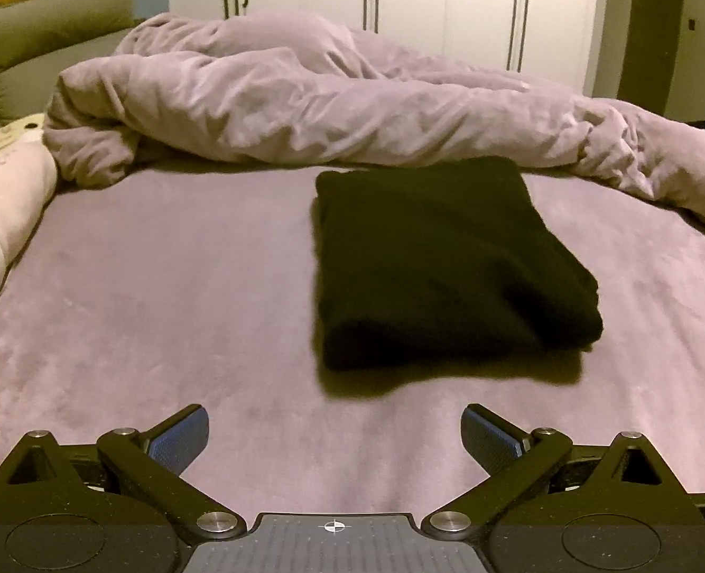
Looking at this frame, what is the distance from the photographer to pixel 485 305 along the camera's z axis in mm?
299

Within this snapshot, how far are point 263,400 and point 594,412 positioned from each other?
282mm

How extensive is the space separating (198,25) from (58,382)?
96.8cm

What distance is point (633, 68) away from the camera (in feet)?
8.26

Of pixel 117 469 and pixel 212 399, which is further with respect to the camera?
pixel 212 399

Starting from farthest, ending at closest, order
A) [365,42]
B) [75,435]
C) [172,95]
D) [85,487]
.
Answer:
[365,42]
[172,95]
[75,435]
[85,487]

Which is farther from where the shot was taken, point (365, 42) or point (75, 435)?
point (365, 42)

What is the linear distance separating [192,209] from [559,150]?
64.5 cm

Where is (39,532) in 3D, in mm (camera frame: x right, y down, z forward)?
(-53, 41, 41)

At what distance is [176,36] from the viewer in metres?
0.80

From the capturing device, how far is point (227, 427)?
272 mm

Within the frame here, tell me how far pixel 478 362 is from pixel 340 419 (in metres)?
0.13

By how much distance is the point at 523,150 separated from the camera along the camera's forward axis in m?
0.64

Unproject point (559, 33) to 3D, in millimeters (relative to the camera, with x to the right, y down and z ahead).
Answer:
(1137, -1399, 1607)

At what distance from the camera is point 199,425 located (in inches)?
4.69

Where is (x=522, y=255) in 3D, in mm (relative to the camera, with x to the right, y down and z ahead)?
(153, -30, 332)

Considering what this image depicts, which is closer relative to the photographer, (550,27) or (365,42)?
(365,42)

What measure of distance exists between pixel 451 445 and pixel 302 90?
619 millimetres

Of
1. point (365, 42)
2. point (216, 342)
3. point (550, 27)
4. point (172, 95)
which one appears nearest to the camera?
point (216, 342)

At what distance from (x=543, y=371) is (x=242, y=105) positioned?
1.959 ft

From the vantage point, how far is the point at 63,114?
1.856ft

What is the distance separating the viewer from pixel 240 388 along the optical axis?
302mm

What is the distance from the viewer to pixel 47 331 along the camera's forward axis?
1.078 feet
